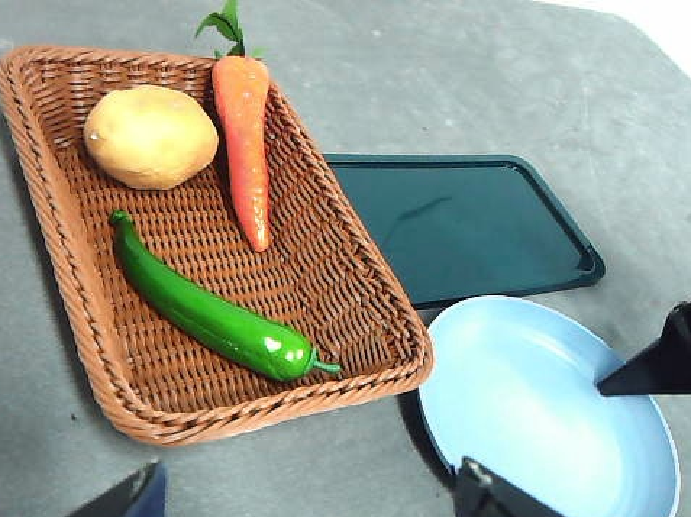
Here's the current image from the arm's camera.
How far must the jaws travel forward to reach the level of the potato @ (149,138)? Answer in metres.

About 0.306 m, forward only.

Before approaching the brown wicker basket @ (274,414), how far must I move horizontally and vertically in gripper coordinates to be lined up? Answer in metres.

Go 0.019 m to the left and 0.072 m down.

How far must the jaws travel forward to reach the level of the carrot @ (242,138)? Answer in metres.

About 0.352 m, forward only.

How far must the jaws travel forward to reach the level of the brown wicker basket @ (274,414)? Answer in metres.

About 0.177 m, forward only.

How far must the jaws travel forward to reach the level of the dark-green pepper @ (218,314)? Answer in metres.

About 0.239 m, forward only.

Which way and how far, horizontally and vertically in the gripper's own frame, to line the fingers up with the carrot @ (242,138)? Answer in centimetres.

Aligning the claw with the carrot @ (242,138) in the end effector's frame takes 4.7 cm to the left and 4.9 cm up.

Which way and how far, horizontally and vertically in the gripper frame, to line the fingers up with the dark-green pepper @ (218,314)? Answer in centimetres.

The in-plane displacement from the gripper axis to the dark-green pepper @ (218,314) amounts to 5.3 cm to the left and 4.0 cm down.

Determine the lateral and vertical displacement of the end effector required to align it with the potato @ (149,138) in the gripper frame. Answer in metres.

In the gripper's frame, pointing the fingers straight at the potato @ (149,138) calls for a shift of 0.099 m to the left and 0.051 m up.

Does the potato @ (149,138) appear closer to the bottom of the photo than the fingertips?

No.

